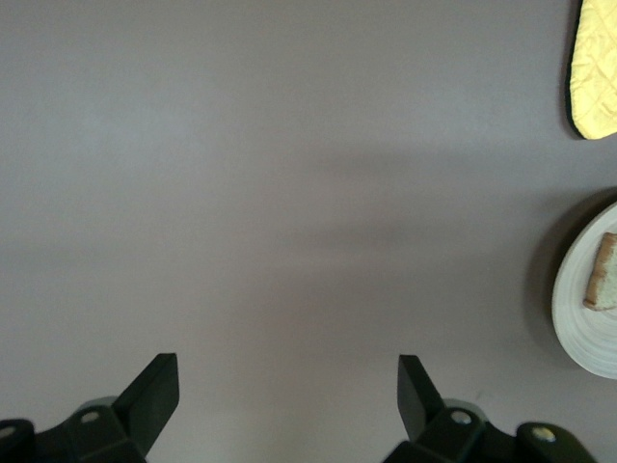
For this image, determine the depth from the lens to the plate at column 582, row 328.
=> approximately 56.1 cm
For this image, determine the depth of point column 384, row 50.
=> approximately 46.0 cm
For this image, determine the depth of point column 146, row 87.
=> approximately 44.0 cm
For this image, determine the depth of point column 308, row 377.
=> approximately 55.4 cm
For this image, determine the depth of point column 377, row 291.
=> approximately 53.4 cm
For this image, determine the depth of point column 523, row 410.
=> approximately 61.4 cm
